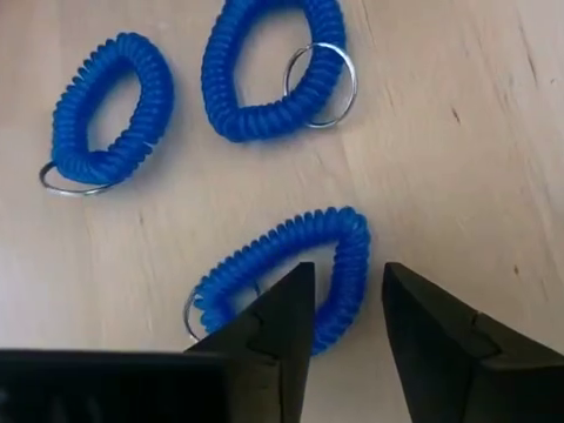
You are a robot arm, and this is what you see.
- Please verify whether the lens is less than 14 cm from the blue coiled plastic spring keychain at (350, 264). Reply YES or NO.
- YES
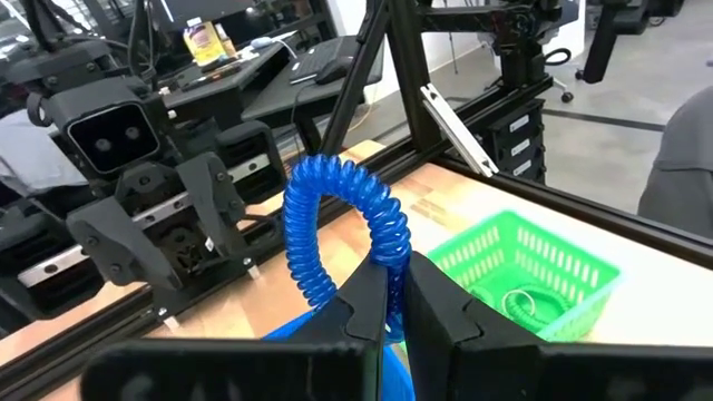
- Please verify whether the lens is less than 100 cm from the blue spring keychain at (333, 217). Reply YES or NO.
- YES
